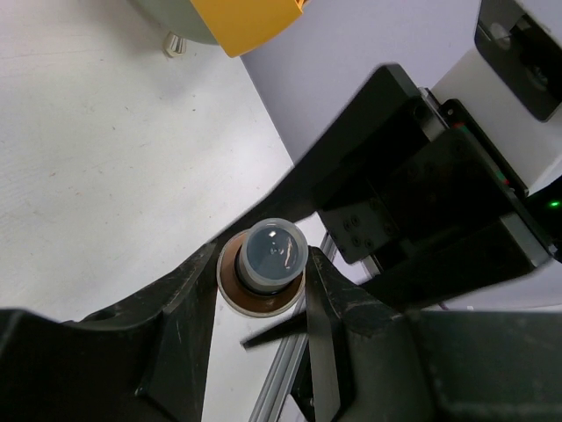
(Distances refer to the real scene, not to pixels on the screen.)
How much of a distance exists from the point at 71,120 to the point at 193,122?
0.512 feet

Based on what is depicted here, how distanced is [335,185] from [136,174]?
0.217m

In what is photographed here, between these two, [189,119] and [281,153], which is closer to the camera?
[189,119]

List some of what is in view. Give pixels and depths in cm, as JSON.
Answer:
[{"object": "cap", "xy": [274, 251], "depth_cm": 9.8}]

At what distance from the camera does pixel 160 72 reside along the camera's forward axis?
38.7 centimetres

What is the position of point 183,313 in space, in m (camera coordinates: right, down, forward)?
(-0.022, 0.024, 0.084)

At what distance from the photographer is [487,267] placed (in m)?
0.120

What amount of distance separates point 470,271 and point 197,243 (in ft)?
0.931

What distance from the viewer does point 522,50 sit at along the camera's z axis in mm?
111

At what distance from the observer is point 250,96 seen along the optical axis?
1.836ft

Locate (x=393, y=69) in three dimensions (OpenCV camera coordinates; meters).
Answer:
(0.048, -0.058, 0.137)

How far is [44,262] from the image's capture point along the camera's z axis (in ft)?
0.765

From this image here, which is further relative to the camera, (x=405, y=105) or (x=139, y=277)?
(x=139, y=277)

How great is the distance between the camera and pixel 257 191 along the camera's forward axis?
1.624 ft

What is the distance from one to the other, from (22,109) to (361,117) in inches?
9.67

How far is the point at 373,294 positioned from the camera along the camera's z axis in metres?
0.145

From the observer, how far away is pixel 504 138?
0.432ft
